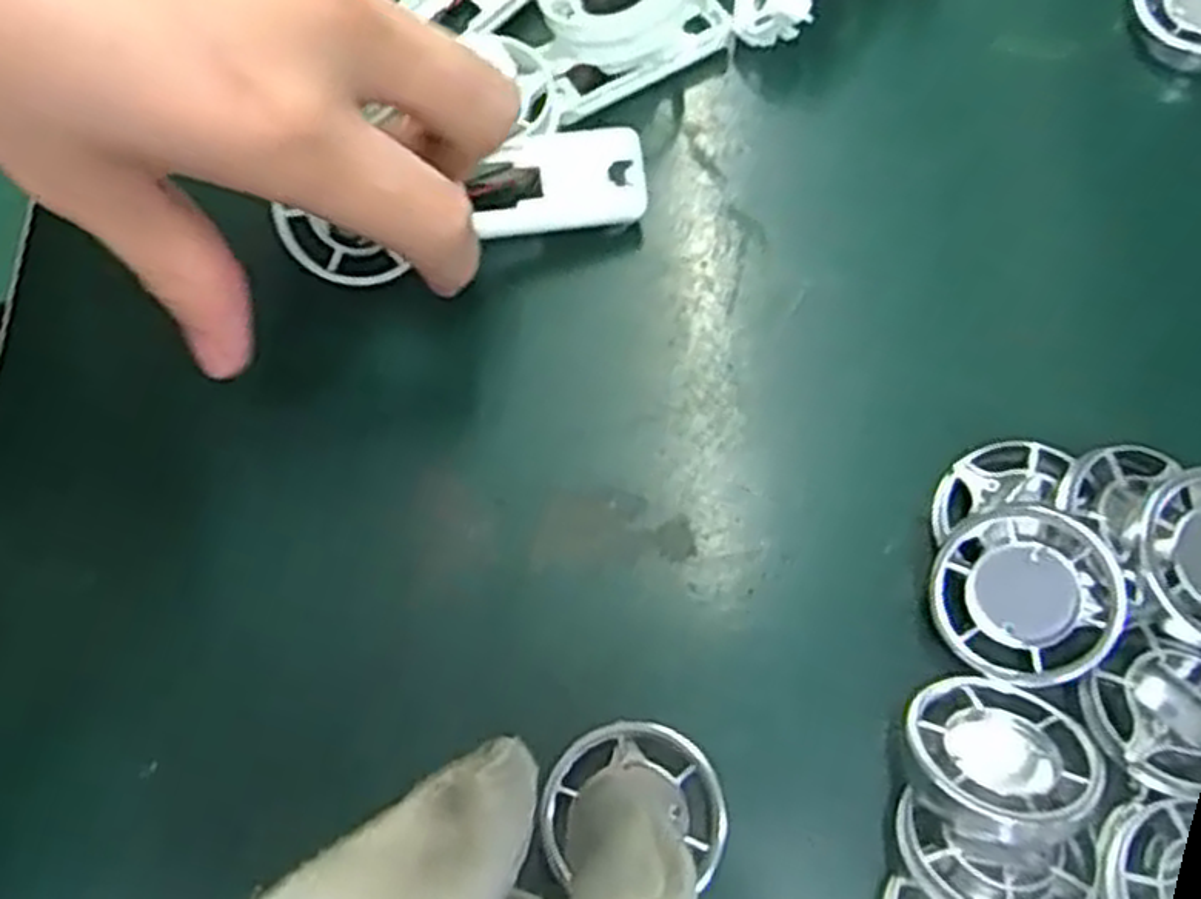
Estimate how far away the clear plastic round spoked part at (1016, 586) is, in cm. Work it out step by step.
Opposite edges: (927, 598), (1129, 600)
Actual size: about 4.4 cm
Size in pixels = sqrt((1129 - 927)^2 + (600 - 598)^2) = 202 px
Focal length: about 1120 px
Distance = focal length * actual size / size in pixels = 1120 * 4.4 / 202 = 24.4 cm
